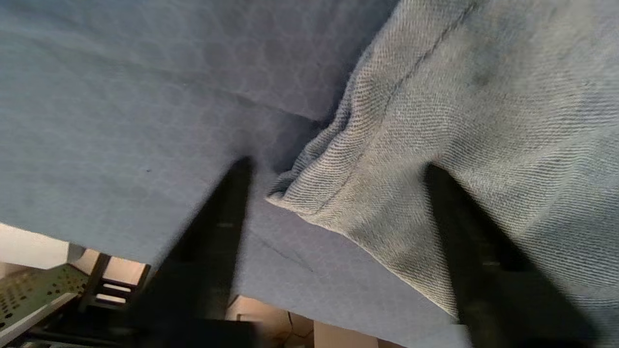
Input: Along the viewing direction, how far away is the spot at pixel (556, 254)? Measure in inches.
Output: 5.3 inches.
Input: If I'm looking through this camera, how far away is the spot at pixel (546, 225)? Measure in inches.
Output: 5.2 inches.
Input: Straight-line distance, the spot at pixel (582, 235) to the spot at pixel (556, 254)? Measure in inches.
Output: 0.5 inches.
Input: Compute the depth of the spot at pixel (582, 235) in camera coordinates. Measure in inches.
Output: 5.2 inches.
